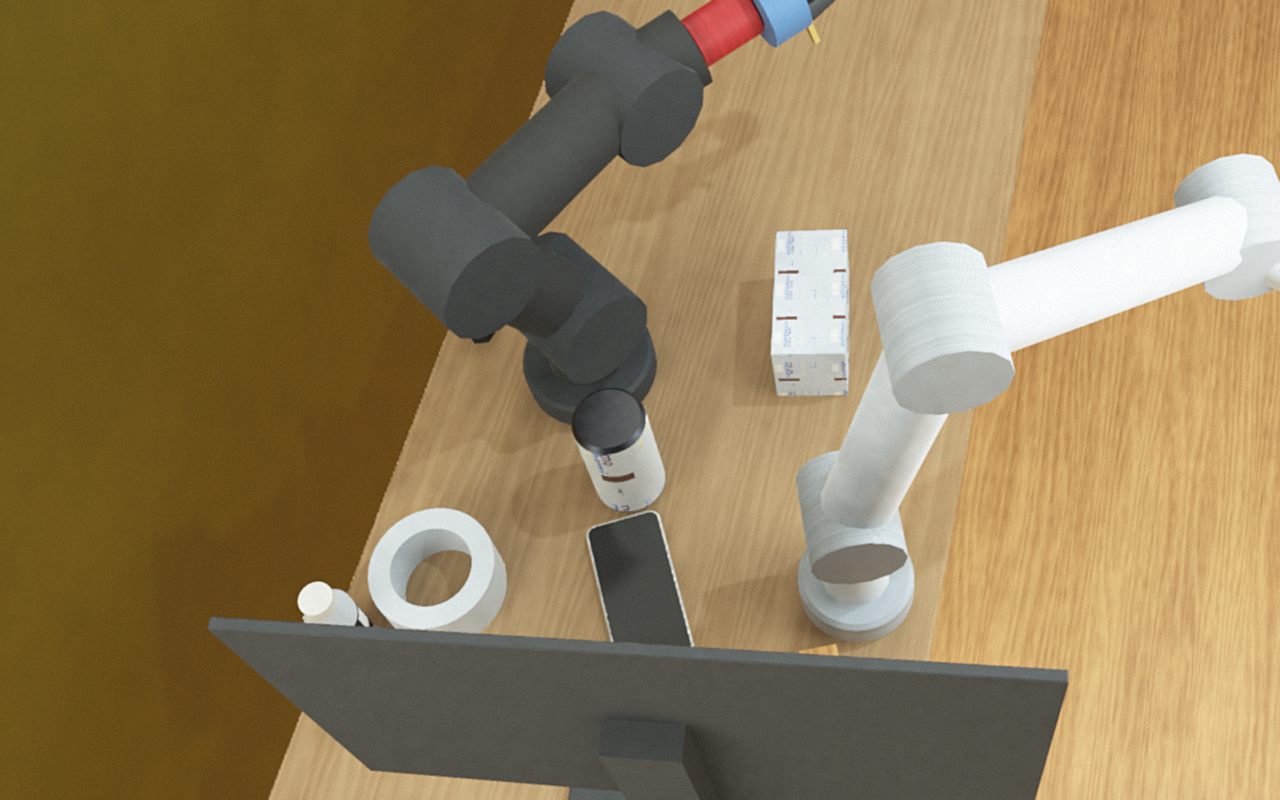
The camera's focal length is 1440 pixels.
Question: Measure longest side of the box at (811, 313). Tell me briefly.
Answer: Maybe 0.5 ft.

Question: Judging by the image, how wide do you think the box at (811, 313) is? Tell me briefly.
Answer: Maybe 0.2 ft.

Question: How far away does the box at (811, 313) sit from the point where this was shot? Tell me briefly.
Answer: Around 4.3 ft.

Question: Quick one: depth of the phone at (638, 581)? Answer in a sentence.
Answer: It's 4.2 ft away.

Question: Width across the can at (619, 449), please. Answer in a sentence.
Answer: I'd estimate 0.2 ft.

